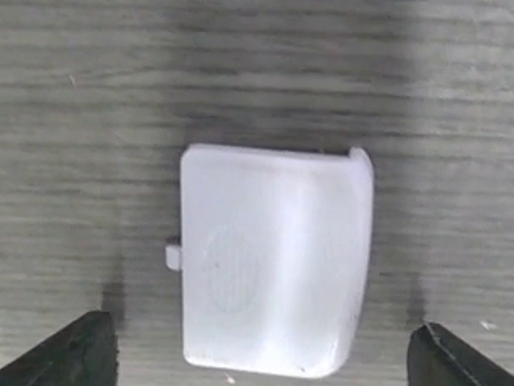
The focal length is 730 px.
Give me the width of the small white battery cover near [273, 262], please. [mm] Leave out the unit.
40

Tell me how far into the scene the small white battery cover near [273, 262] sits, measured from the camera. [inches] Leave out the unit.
5.5

